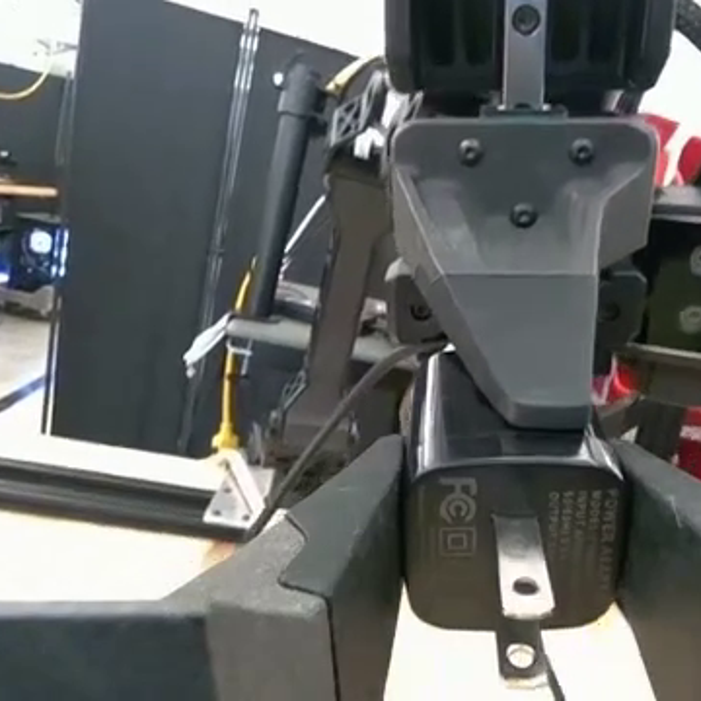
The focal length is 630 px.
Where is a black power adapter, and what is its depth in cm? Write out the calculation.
Location: (491, 470)
Opposite edges: (405, 488), (623, 500)
Apparent span = √((623 - 405)² + (500 - 488)²) = 218 px
Actual span ≈ 3.1 cm
Distance = focal length × actual span / apparent span = 630 × 3.1 / 218 = 9.0 cm
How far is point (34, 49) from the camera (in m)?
3.563
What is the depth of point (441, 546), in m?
0.090
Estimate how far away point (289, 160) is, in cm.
97.8
